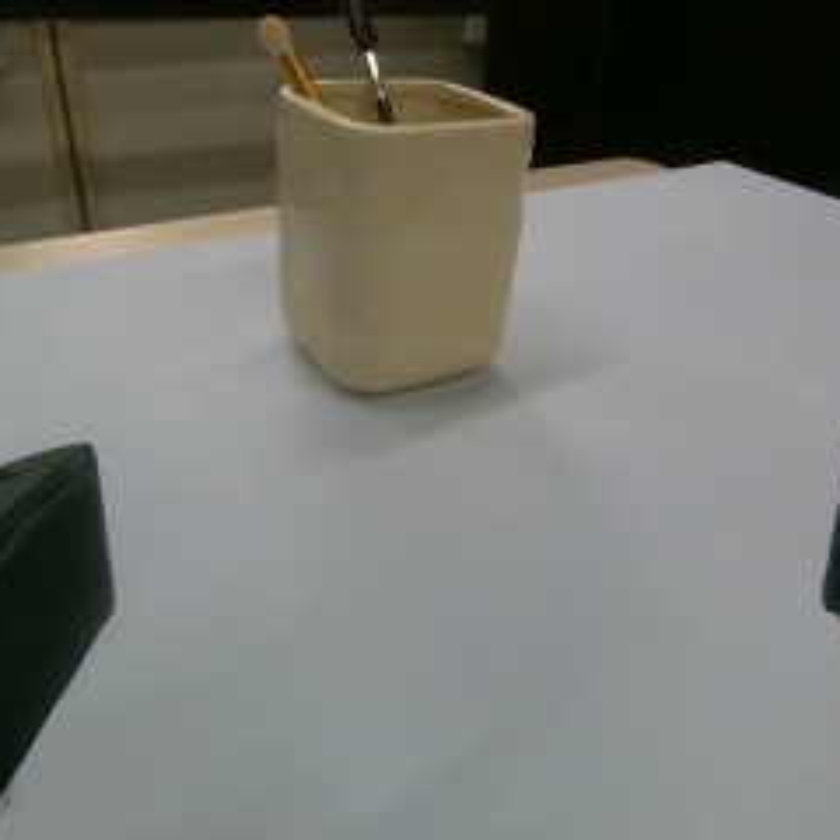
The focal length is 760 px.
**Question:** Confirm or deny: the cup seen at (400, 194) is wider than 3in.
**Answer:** Yes.

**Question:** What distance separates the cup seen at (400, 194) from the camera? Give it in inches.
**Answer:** 10.4in.

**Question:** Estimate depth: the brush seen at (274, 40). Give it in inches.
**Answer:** 11.4in.

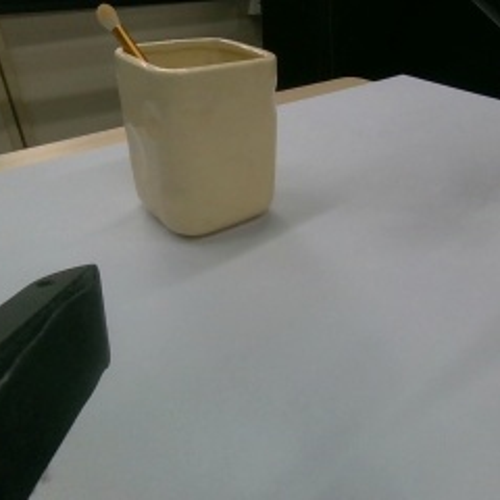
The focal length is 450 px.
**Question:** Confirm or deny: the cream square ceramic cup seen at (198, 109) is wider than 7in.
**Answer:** No.

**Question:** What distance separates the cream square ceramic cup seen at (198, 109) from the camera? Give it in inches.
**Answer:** 9.9in.

